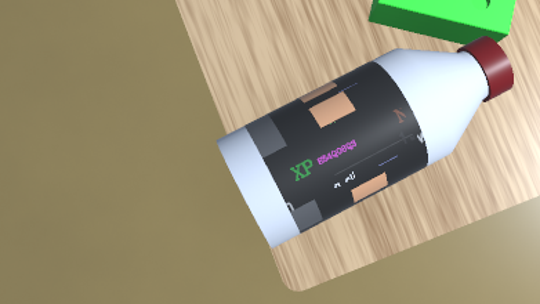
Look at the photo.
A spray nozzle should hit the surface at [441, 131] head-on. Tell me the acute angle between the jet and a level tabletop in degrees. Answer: 54°
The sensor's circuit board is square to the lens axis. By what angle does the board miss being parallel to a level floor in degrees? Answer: 5°
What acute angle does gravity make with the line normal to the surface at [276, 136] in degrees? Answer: 32°
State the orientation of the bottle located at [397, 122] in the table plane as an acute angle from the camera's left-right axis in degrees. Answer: 27°
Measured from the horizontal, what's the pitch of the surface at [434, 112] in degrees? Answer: 16°
